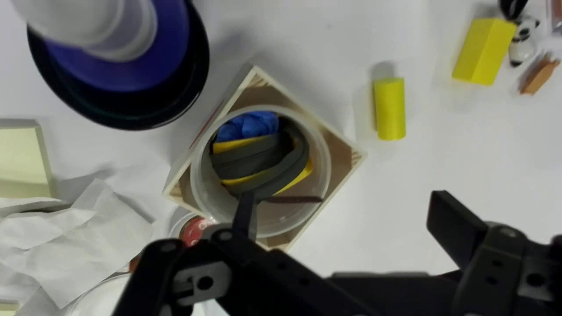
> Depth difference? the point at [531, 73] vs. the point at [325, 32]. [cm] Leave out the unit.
5.8
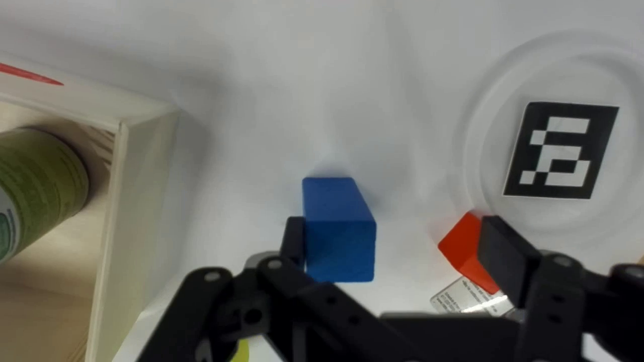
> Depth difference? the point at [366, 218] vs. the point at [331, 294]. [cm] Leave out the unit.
5.9
